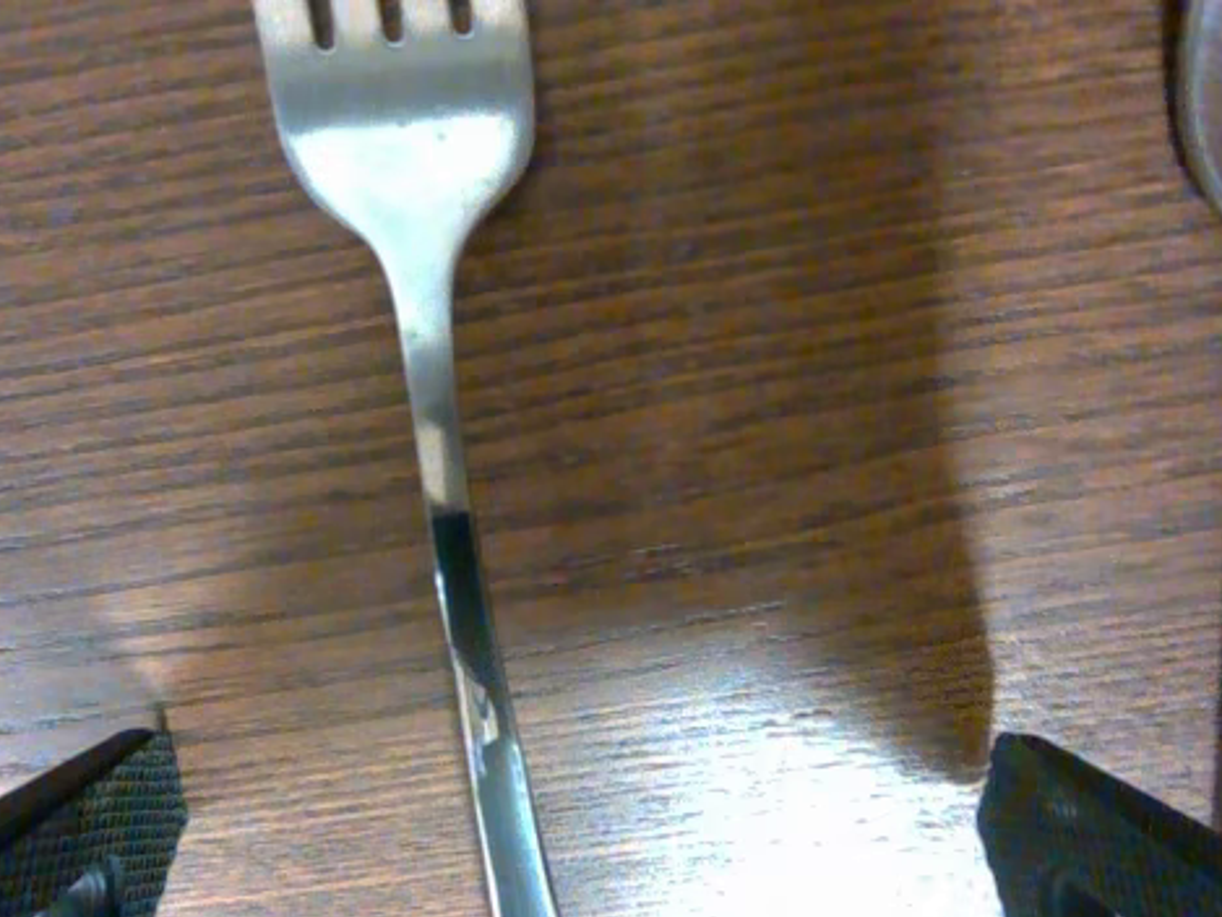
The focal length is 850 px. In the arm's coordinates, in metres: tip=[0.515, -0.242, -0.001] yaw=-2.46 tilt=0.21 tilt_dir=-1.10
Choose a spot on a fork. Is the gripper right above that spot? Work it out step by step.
Fork: pixel (402, 92)
Spot straight below the gripper: (567, 753)
Error right in the picture: about -0.017 m
Error up in the picture: about 0.071 m
Picture right, in the arm's axes = (cos(yaw), sin(yaw)) = (cos(-2.46), sin(-2.46)) = (-0.777, -0.630)
Picture up, in the arm's axes = (-sin(yaw), cos(yaw)) = (0.630, -0.777)
Move = error right * picture right + error up * picture up = -0.017 * (-0.777, -0.630) + 0.071 * (0.630, -0.777) = (0.058, -0.044) m
New position = tip + move = (0.515, -0.242) + (0.058, -0.044) = (0.573, -0.286) m
Length of the move = sqrt(0.058^2 + (-0.044)^2) = 0.073 m
Lined up (within 0.02 m)? 0.073 >= 0.02, so no
